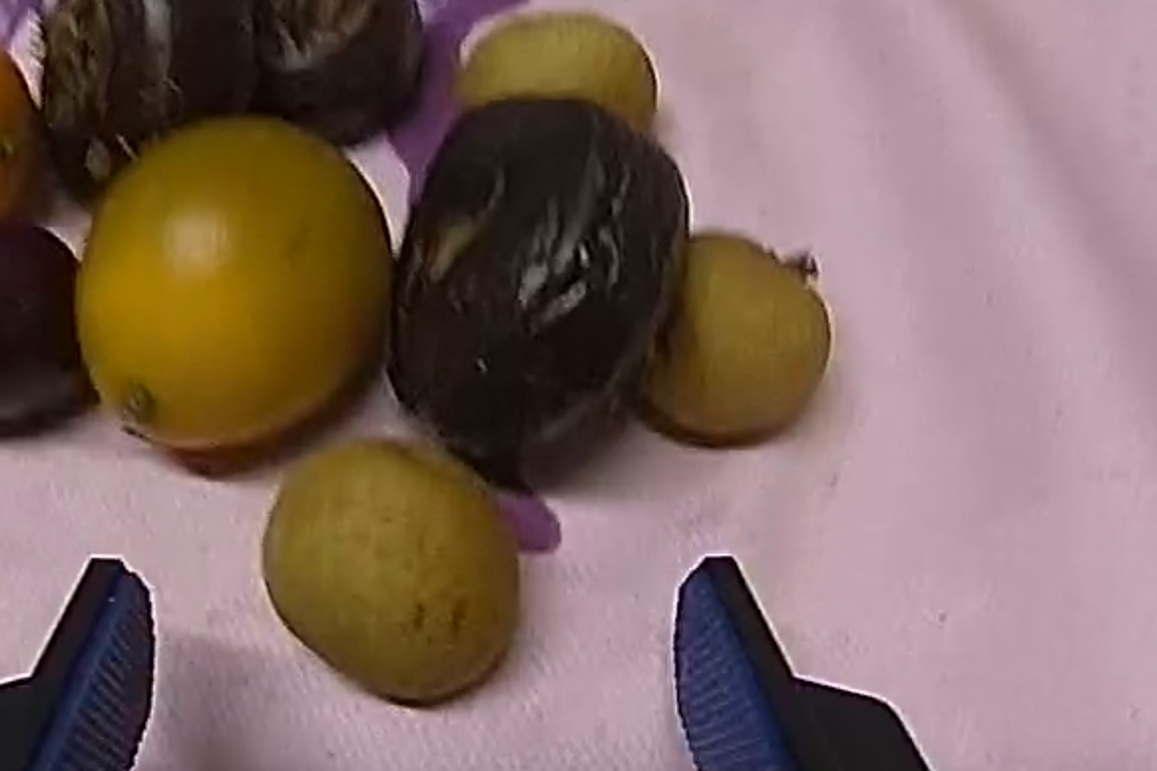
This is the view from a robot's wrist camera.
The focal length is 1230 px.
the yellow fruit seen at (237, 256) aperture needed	3.6 centimetres
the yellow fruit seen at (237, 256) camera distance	13.5 centimetres
